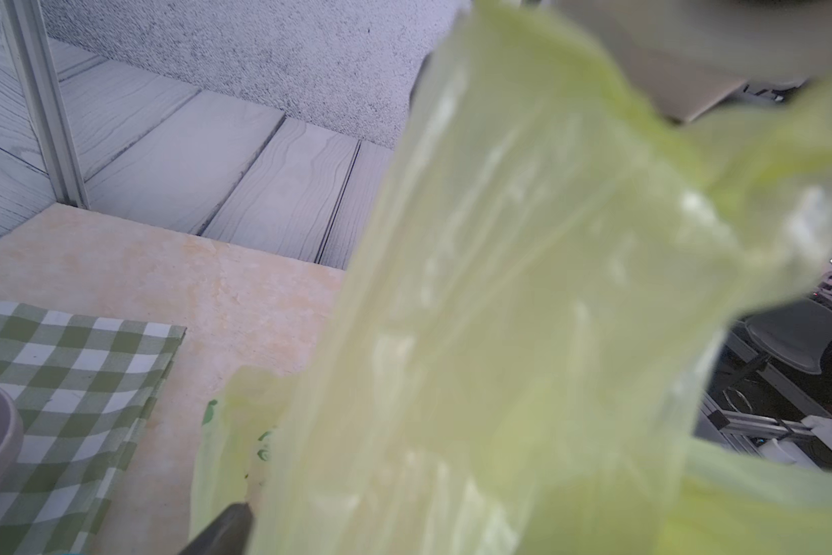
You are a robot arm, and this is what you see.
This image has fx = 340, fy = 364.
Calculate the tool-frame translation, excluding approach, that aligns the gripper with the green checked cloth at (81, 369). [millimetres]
left: 308, down: 108
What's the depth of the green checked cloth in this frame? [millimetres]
344
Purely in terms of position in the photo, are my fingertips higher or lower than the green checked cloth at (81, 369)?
lower
